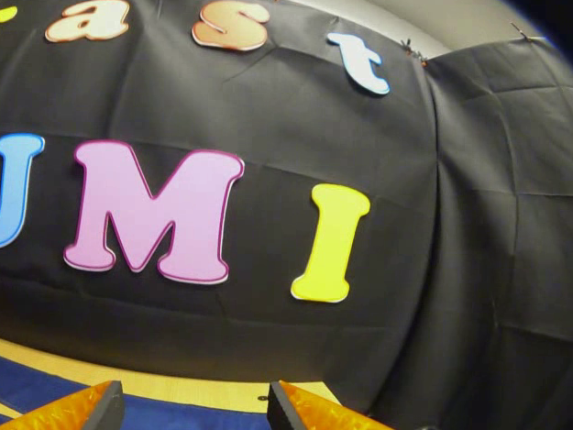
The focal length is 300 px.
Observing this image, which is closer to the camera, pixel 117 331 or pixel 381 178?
pixel 117 331

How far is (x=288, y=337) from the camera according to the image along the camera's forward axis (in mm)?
689

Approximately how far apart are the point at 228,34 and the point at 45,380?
3.525 ft

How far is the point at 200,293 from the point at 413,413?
2.686ft

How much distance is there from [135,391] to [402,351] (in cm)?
82.7

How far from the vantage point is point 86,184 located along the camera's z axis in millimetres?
508

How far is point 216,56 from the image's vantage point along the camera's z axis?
0.612 m

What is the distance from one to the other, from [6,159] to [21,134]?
75mm

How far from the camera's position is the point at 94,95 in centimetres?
51.6

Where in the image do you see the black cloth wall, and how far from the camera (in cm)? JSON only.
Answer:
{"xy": [175, 337], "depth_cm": 59.2}

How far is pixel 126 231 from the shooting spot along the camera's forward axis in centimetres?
54.0

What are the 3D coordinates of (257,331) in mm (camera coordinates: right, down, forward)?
(-59, 316, 659)

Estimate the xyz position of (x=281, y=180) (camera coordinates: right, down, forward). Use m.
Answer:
(-0.008, -0.088, 0.663)

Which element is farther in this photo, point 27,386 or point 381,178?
point 381,178

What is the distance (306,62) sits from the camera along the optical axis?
697 millimetres

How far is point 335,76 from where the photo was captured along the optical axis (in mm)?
727

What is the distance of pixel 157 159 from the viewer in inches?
22.34
